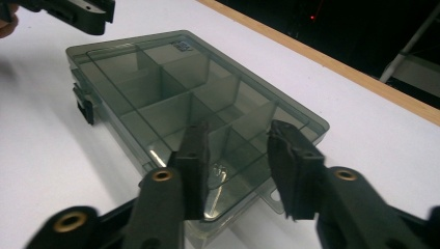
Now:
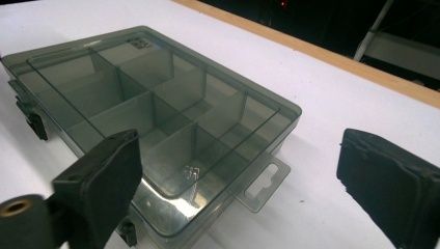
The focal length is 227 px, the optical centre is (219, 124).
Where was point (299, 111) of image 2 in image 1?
[327, 127]
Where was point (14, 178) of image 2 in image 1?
[65, 154]
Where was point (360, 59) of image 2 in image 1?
[386, 81]
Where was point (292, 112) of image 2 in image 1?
[320, 127]
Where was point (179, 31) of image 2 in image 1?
[213, 37]
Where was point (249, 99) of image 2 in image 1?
[279, 109]
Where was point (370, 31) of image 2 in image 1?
[401, 54]
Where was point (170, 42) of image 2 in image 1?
[209, 47]
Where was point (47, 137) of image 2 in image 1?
[93, 122]
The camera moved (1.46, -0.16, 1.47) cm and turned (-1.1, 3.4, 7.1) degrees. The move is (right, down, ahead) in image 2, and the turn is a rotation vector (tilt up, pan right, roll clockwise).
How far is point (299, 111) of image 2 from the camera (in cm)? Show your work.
Match in image 1: (327, 127)
Lens distortion: small
Corrected for the turn = (327, 127) rotated by (1.1, -3.4, -7.1) degrees = (310, 110)
Shift in x = 310 - 299 = 11 px
Pixels from centre = 310 - 219 = 91 px
Depth = (focal length * move right - pixels from centre * move ahead) / shift = (227 * 1.46 - 91 * 1.47) / 11 = (331.42 - 133.77) / 11 = 197.65 / 11 = 18.0 cm
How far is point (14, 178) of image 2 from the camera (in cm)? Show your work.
Match in image 1: (65, 154)
Lens distortion: small
Corrected for the turn = (65, 154) rotated by (1.1, -3.4, -7.1) degrees = (50, 171)
Shift in x = 50 - 14 = 36 px
Pixels from centre = 50 - 219 = -169 px
Depth = (focal length * move right - pixels from centre * move ahead) / shift = (227 * 1.46 - (-169) * 1.47) / 36 = (331.42 - (-248.43)) / 36 = 579.85 / 36 = 16.1 cm
